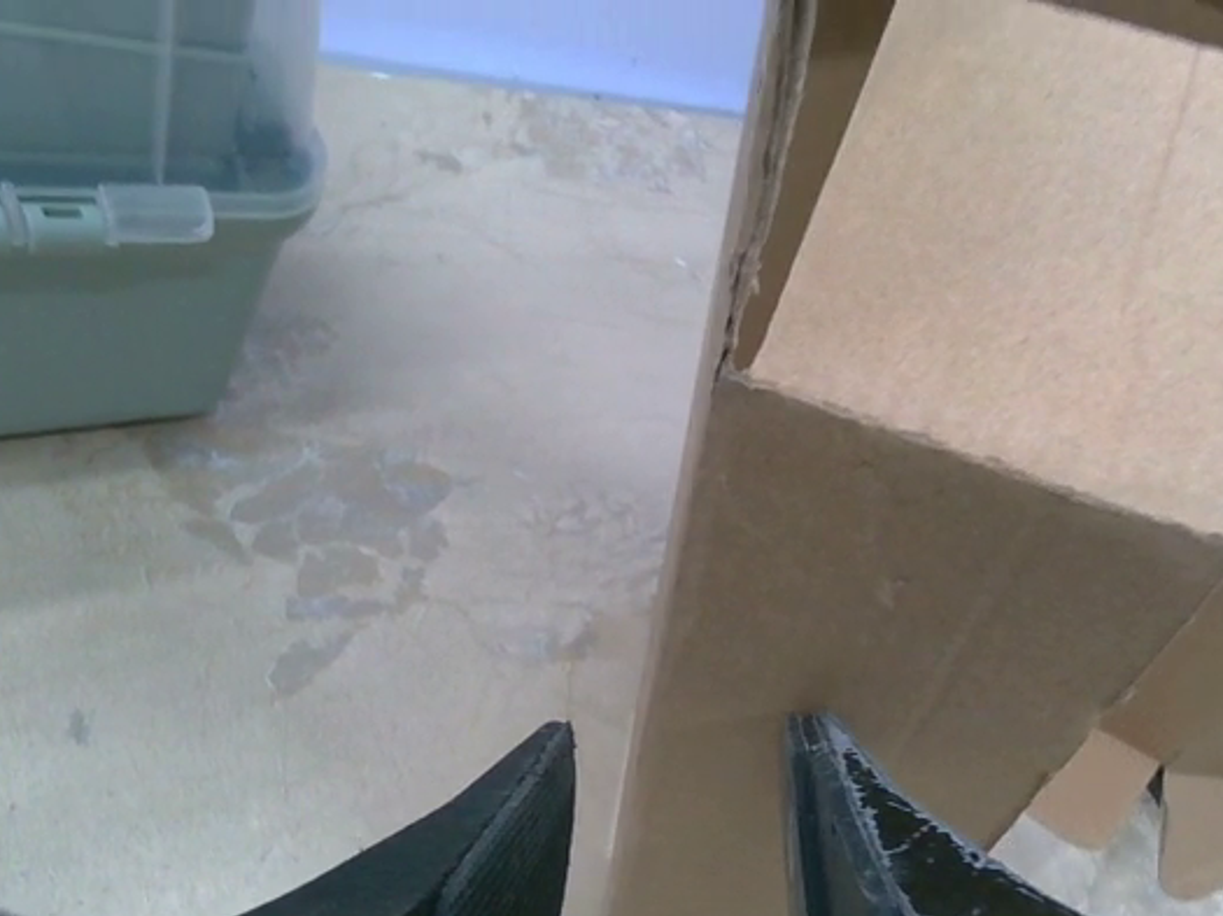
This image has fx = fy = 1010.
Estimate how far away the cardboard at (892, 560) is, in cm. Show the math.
Physical span ≈ 5.9 cm
Edge pixels: (685, 507), (1172, 632)
Span in pixels = sqrt((1172 - 685)^2 + (632 - 507)^2) = 503 px
Distance = focal length * physical span / span in pixels = 1010 * 5.9 / 503 = 11.8 cm
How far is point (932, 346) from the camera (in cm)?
11.3
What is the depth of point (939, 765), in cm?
14.6
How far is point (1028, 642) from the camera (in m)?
0.124
